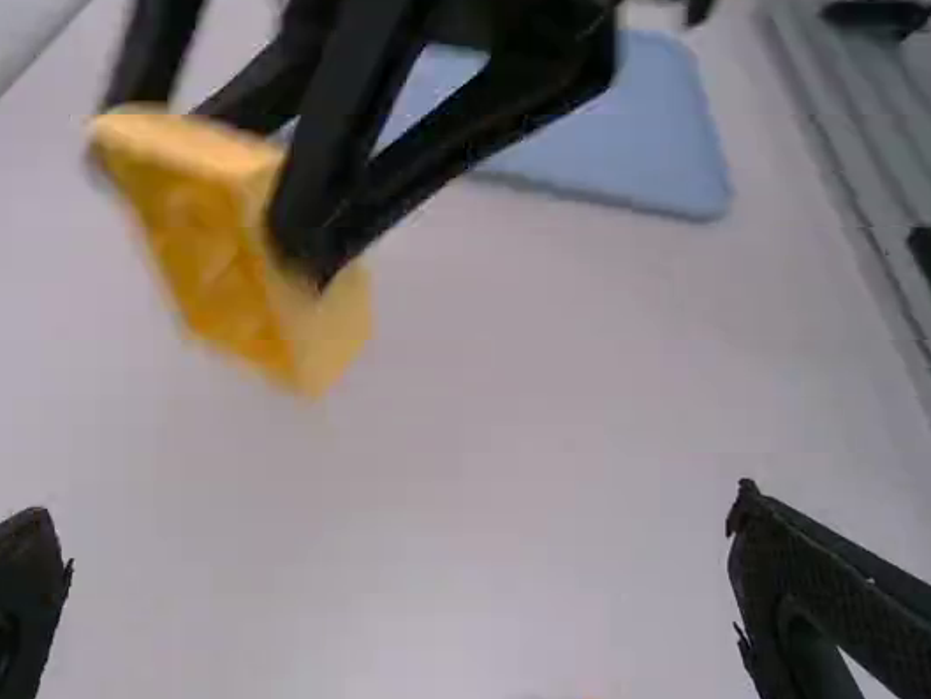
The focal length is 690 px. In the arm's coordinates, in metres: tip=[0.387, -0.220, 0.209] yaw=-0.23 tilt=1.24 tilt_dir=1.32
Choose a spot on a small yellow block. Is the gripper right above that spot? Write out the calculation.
Small yellow block: at (196, 176)
Spot straight below the gripper: below the image
Offset right in the image: about -0.032 m
Offset up in the image: about 0.044 m
Image right, in the arm's axes = (cos(yaw), sin(yaw)) = (cos(-0.23), sin(-0.23)) = (0.974, -0.228)
Image up, in the arm's axes = (-sin(yaw), cos(yaw)) = (0.228, 0.974)
Move = offset right * image right + offset up * image up = -0.032 * (0.974, -0.228) + 0.044 * (0.228, 0.974) = (-0.021, 0.050) m
Goal = tip + move = (0.387, -0.220) + (-0.021, 0.050) = (0.366, -0.170) m
Distance to move = sqrt((-0.021)^2 + 0.050^2) = 0.054 m
Lined up (within 0.02 m)? 0.054 >= 0.02, so no
